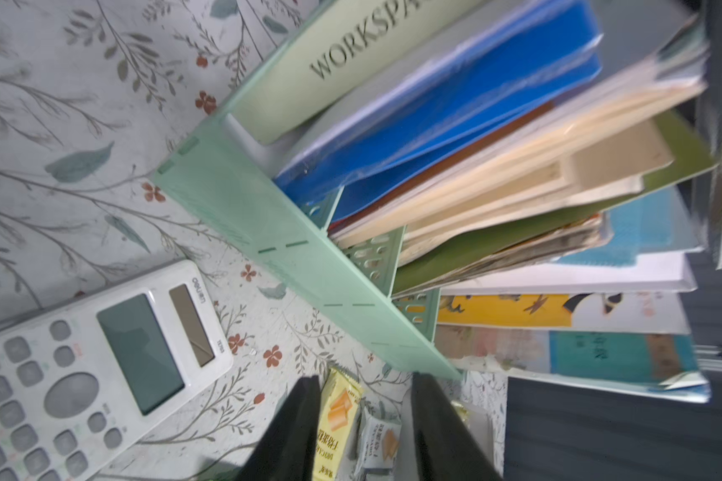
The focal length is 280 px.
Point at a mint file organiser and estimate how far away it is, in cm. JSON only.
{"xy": [210, 176], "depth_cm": 15.9}
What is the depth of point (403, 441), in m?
0.34
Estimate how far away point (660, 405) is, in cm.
60.1
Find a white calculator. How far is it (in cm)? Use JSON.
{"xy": [73, 380], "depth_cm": 13.6}
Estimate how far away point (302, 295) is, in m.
0.26
